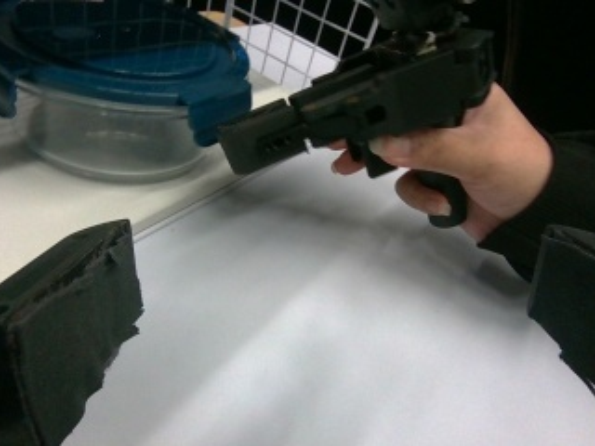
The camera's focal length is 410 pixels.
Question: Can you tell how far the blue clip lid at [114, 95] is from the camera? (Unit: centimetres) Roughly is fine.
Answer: 19

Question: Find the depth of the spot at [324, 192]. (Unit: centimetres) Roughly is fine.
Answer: 32

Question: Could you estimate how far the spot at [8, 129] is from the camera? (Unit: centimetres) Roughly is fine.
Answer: 25

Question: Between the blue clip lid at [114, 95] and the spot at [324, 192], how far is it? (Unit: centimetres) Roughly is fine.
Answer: 17

